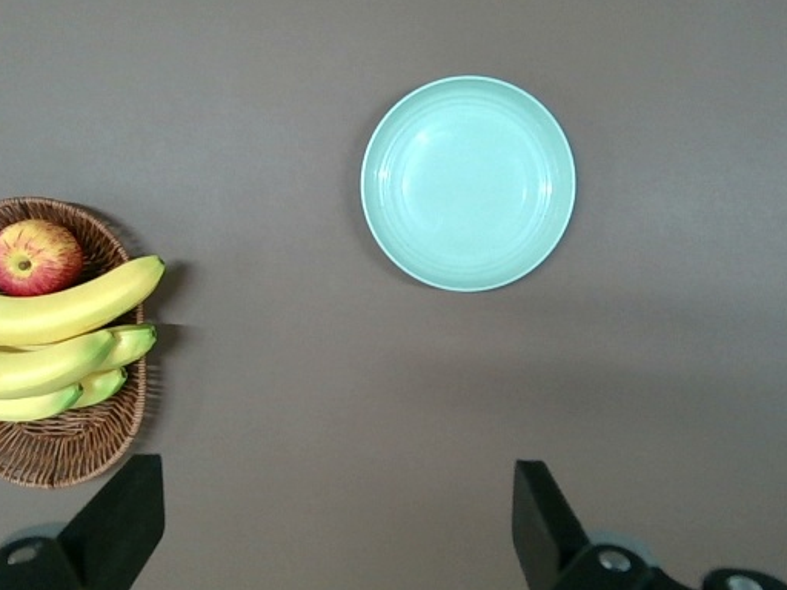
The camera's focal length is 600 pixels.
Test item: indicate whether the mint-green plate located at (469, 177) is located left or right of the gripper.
That's right.
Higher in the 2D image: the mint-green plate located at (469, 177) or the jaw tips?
In the 2D image, the mint-green plate located at (469, 177) appears higher than the jaw tips.
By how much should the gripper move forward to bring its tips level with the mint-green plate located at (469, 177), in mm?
418 mm along the approach axis.
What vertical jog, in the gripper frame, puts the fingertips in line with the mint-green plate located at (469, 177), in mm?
The gripper should go 113 mm up.
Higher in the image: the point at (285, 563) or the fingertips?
The fingertips are higher in the image.
